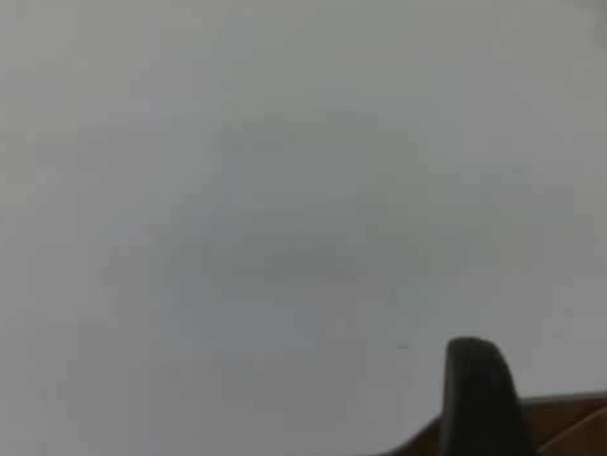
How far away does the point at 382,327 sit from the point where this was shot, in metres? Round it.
0.48
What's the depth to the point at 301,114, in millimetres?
544
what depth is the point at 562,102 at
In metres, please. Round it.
0.55
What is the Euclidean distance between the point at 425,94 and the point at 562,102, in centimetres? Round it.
10
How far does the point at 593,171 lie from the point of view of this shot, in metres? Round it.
0.52
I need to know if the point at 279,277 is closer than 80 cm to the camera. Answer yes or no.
yes
